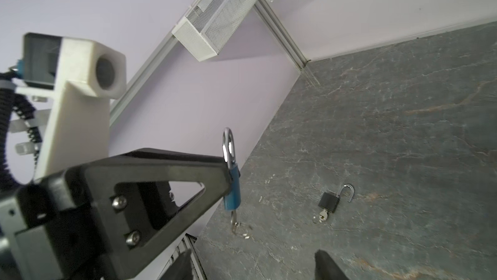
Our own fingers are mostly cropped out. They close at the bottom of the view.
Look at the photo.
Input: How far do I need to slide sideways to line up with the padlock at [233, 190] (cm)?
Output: For the padlock at [233, 190]: 1.1 centimeters to the left.
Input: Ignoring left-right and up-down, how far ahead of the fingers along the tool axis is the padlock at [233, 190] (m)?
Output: About 0.045 meters.
